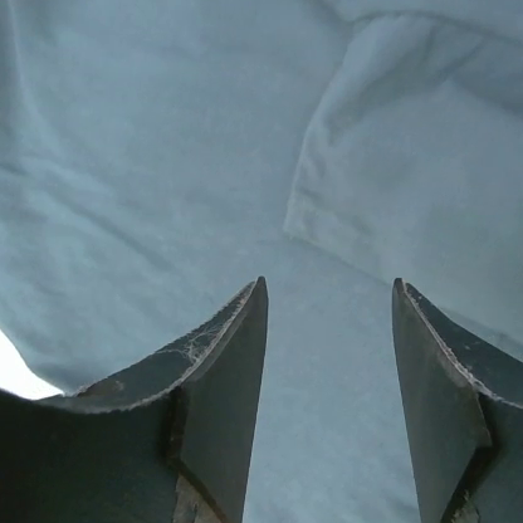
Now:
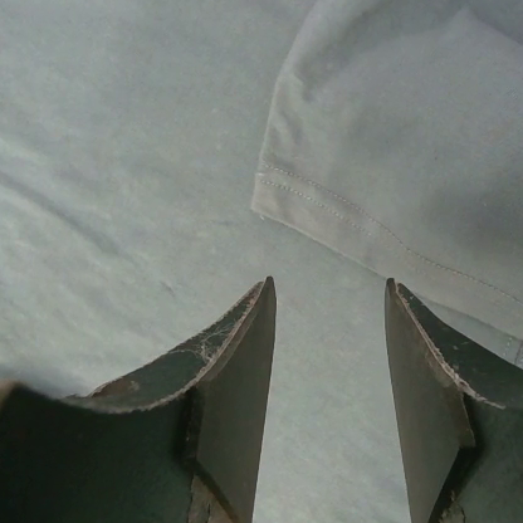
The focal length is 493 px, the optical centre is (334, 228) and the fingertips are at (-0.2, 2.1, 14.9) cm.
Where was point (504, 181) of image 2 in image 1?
[480, 205]
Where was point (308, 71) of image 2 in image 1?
[332, 122]
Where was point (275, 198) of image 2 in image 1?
[303, 220]
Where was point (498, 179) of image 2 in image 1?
[475, 203]
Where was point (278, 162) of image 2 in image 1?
[306, 192]
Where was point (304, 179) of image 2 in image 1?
[327, 206]
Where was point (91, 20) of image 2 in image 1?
[158, 82]
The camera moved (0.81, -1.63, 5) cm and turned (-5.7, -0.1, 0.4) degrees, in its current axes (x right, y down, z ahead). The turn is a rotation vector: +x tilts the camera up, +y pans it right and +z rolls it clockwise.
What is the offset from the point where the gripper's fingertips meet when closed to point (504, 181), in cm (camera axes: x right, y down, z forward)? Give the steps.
In image 1: (480, 205)
Lens distortion: small
With the camera's turn undone = (480, 205) rotated by (5.7, 0.1, -0.4) degrees = (482, 154)
Disparity in y = 154 - 181 = -27 px
Pixels from centre = 154 - 228 = -74 px
Depth = (focal length * move down - pixels from centre * move ahead) / disparity = (493 * (-1.63) - (-74) * 5) / (-27) = (-803.59 - (-370)) / (-27) = -433.59 / (-27) = 16.1 cm
Right of the camera = (x - centre x) * depth / focal length = (504 - 334) * 16.1 / 493 = 5.6 cm
Down from the camera = (y - centre y) * depth / focal length = (181 - 228) * 16.1 / 493 = -1.5 cm
Offset = (right, down, depth) - fingertips = (5.6, -1.5, 16.1) - (-0.2, 2.1, 14.9) = (5.8, -3.6, 1.2) cm
Would the fingertips close on that exact spot? no
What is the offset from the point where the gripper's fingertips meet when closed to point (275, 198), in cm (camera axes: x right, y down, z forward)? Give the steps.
In image 1: (303, 220)
Lens distortion: small
With the camera's turn undone = (303, 220) rotated by (5.7, 0.1, -0.4) degrees = (303, 171)
Disparity in x = 303 - 275 = 28 px
Pixels from centre = 303 - 334 = -31 px
Depth = (focal length * move right - pixels from centre * move ahead) / disparity = (493 * 0.81 - (-31) * 5) / 28 = (399.33 - (-155)) / 28 = 554.33 / 28 = 19.8 cm
Right of the camera = (x - centre x) * depth / focal length = (275 - 334) * 19.8 / 493 = -2.4 cm
Down from the camera = (y - centre y) * depth / focal length = (198 - 228) * 19.8 / 493 = -1.2 cm
Offset = (right, down, depth) - fingertips = (-2.4, -1.2, 19.8) - (-0.2, 2.1, 14.9) = (-2.2, -3.3, 4.9) cm
Would the fingertips close on that exact spot? no
